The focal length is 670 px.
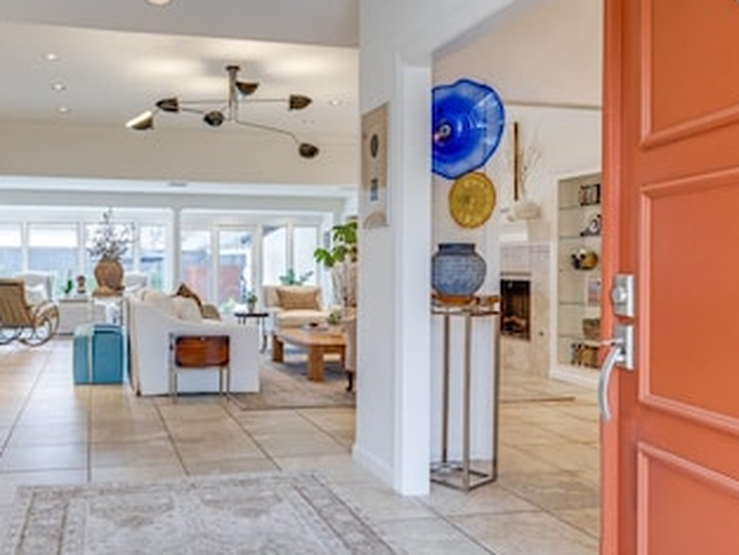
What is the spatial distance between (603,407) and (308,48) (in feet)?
14.6

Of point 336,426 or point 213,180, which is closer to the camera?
point 336,426

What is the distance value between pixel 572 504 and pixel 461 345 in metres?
0.90

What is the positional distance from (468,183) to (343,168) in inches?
236

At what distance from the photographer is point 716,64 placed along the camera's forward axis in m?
1.57

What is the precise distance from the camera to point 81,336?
5749 millimetres

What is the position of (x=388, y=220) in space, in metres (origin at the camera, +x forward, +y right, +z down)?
(3.38, 0.06, -0.28)

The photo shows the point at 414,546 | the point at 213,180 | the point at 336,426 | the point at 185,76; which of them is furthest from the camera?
the point at 213,180

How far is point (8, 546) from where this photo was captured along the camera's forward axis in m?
2.37

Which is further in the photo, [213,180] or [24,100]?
[213,180]

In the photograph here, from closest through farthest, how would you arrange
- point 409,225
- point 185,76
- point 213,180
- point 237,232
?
point 409,225 < point 185,76 < point 213,180 < point 237,232

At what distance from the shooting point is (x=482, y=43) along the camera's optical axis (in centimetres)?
415

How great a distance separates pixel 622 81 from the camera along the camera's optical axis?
1856 millimetres

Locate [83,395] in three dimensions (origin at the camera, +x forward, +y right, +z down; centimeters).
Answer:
(530, -241, 100)

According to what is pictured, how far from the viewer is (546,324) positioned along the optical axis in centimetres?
700

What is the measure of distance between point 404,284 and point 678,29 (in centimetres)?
178

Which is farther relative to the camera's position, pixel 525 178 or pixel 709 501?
pixel 525 178

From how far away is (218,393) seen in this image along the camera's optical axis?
5.59 meters

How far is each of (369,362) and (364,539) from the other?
3.49 feet

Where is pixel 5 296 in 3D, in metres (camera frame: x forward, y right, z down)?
(8.24, -4.88, 0.26)

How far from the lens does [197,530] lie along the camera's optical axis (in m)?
2.70

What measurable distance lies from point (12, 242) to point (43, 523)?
9.83 meters

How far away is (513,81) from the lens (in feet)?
14.2
